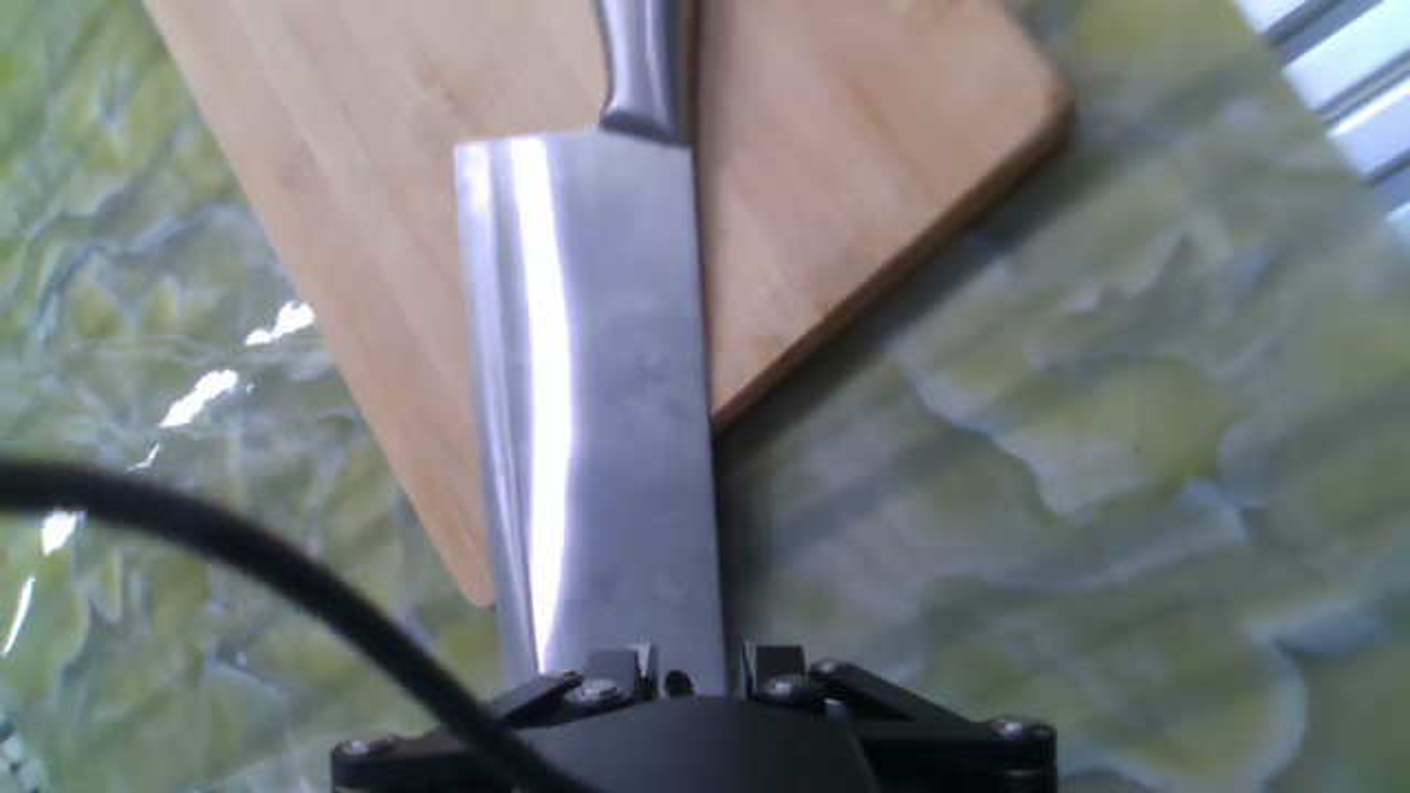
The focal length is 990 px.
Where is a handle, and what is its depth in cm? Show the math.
Pixel: (644, 91)
Endpoints: (609, 72), (690, 72)
Size in pixels = 690 - 609 = 81 px
Actual size ≈ 2.2 cm
Distance from the camera = focal length × actual size / size in pixels = 990 × 2.2 / 81 = 26.9 cm
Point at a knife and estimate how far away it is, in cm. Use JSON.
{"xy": [580, 234], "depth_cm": 28.8}
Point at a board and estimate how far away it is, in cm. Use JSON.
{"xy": [884, 102], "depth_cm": 25.4}
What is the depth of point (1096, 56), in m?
0.24
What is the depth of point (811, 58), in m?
0.26
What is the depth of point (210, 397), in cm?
42.3
